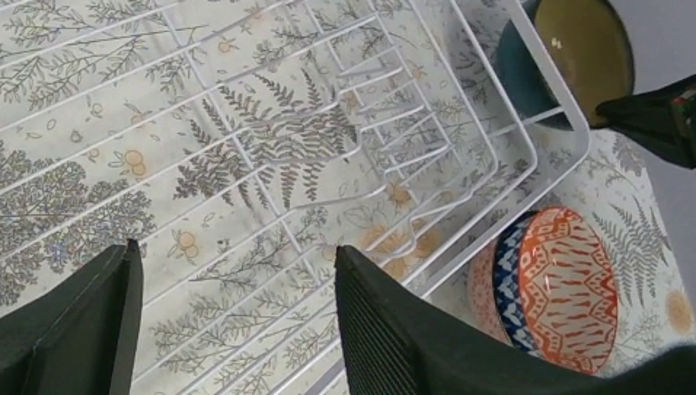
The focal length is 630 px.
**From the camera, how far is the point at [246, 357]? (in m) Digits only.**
0.386

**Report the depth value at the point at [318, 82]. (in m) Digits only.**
0.467

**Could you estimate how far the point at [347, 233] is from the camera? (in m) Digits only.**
0.453

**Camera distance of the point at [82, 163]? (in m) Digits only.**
0.348

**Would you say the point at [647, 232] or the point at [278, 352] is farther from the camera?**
point at [647, 232]

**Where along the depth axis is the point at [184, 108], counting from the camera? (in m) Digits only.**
0.395

